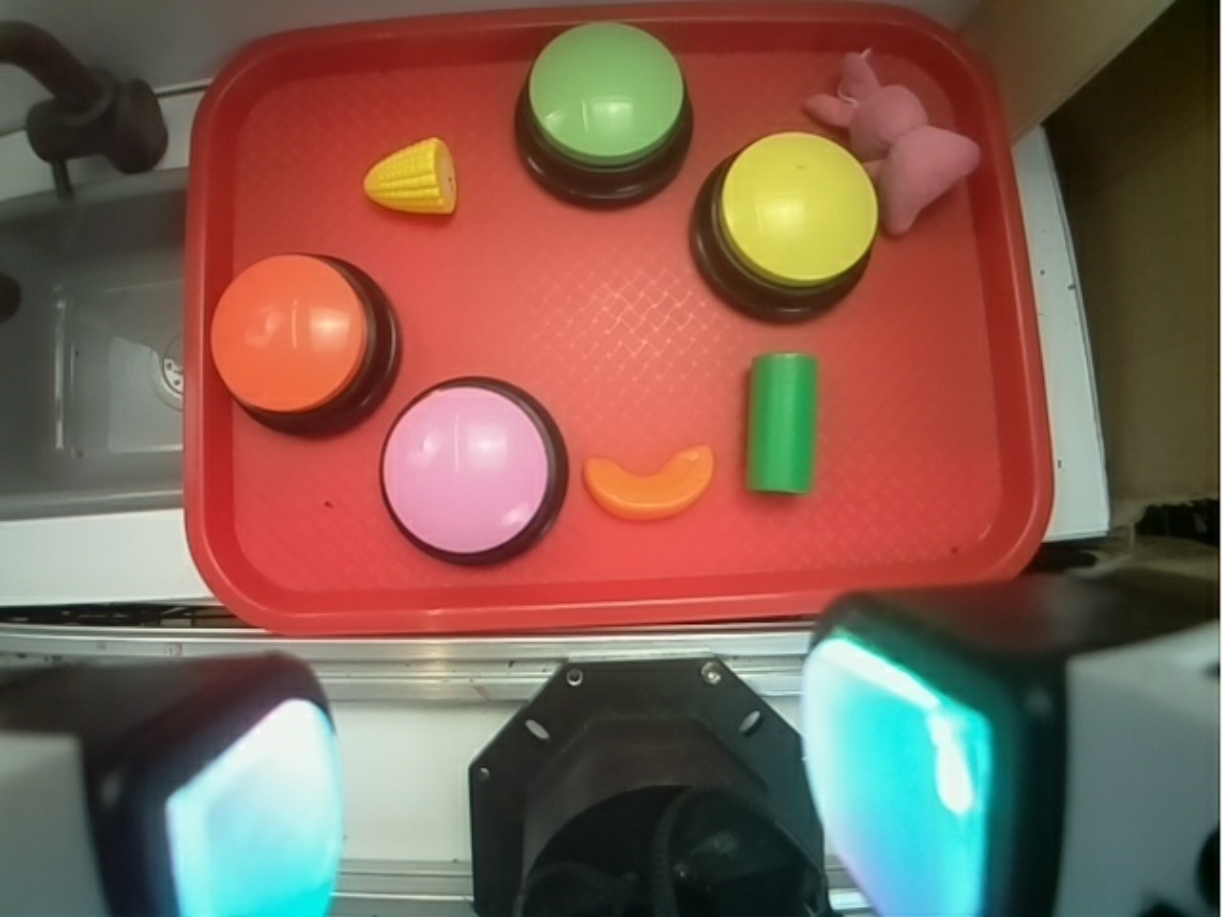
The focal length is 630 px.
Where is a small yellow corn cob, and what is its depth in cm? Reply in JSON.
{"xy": [415, 176], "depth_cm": 28.8}
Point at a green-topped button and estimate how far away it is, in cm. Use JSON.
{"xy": [604, 96], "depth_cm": 27.4}
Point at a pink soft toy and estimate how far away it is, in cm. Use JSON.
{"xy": [898, 144], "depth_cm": 28.1}
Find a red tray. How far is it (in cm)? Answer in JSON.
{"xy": [993, 383], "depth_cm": 29.7}
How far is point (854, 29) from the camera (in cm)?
29.3
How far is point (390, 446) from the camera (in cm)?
26.6
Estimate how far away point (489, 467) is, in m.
0.264
